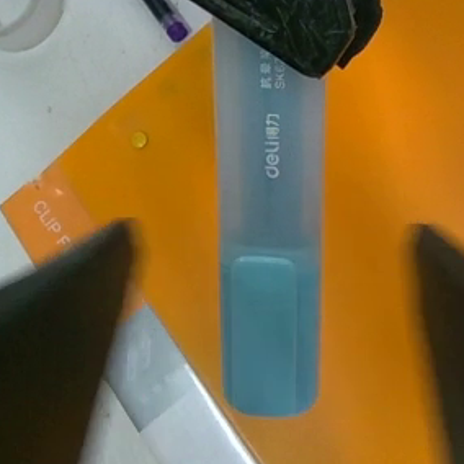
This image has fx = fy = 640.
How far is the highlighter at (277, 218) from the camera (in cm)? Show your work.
Physical span ≈ 2.2 cm
Endpoints: (219, 220), (322, 218)
Span in pixels = √((322 - 219)² + (220 - 218)²) = 103 px
Depth = focal length · physical span / span in pixels = 640 · 2.2 / 103 = 13.7 cm
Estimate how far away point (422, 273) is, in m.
0.132
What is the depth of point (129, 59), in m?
0.324
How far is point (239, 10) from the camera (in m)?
0.117
